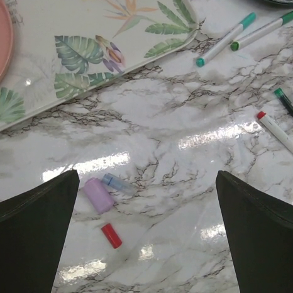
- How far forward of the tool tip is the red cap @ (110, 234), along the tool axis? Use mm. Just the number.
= 28
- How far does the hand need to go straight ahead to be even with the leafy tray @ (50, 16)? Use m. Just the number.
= 0.273
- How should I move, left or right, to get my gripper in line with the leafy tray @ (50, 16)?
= left
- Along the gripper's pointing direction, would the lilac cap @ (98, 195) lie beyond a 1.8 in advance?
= Yep.
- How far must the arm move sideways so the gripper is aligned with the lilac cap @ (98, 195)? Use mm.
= 65 to the left
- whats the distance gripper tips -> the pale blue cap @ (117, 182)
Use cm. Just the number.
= 17.2
